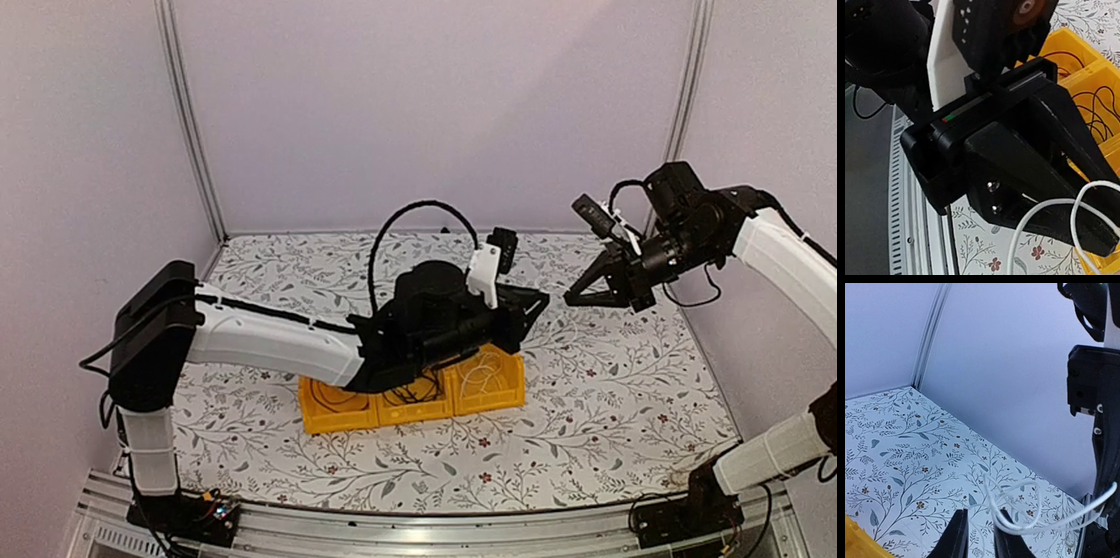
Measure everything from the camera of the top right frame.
the slotted aluminium rail located at (917, 225) / pixel (927, 253) distance (millimeters)	54
3D distance between pixel (867, 79) and pixel (1066, 177) (millimeters)	136
camera depth of the slotted aluminium rail located at (917, 225) (millimeters)	463
pixel (858, 236)–pixel (949, 255) distance (millimeters)	224
pixel (961, 183)/pixel (858, 236) farther from lens	pixel (858, 236)
